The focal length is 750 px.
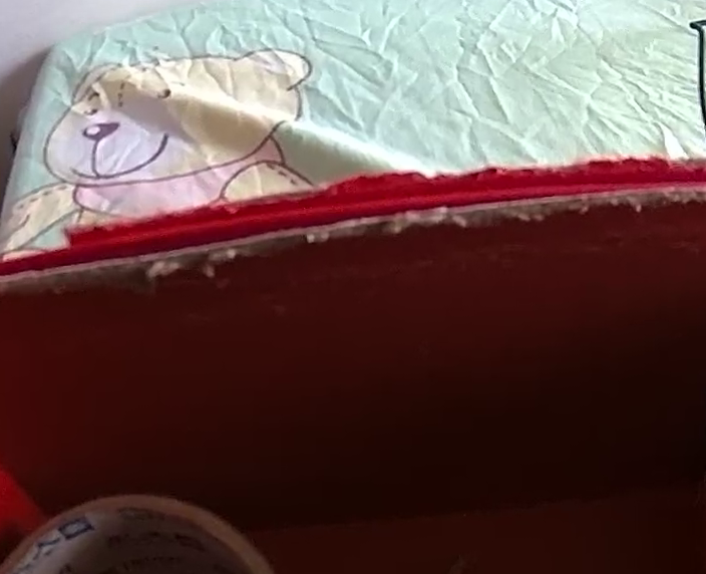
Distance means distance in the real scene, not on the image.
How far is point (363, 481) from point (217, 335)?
77mm

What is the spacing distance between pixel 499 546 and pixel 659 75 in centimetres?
29.9

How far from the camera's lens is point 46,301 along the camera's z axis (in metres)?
0.134

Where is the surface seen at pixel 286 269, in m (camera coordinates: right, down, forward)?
(-0.012, -0.003, 0.137)

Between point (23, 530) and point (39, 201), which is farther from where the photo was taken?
point (39, 201)

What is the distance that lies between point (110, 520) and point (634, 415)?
139 mm

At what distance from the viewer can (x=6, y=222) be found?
1.136 feet

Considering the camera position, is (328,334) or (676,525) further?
(676,525)

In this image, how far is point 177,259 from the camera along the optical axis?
13.1cm

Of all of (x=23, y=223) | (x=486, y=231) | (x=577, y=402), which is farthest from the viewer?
(x=23, y=223)

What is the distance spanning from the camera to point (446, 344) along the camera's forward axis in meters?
0.160

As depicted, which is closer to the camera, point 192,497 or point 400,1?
point 192,497

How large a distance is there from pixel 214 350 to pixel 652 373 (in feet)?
0.346

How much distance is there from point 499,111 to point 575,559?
0.234 metres

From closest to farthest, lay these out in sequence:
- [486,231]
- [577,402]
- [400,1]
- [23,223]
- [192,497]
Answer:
1. [486,231]
2. [577,402]
3. [192,497]
4. [23,223]
5. [400,1]

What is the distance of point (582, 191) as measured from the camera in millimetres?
133

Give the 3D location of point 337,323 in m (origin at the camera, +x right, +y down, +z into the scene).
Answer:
(-0.003, 0.007, 0.150)

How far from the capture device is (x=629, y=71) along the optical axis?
39.4 cm

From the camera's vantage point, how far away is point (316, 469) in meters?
0.196

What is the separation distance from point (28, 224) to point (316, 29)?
21.0 centimetres

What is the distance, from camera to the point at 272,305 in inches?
5.70

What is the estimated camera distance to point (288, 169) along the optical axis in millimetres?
344

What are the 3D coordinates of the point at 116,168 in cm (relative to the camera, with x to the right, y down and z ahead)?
(-11.7, -6.3, 36.2)
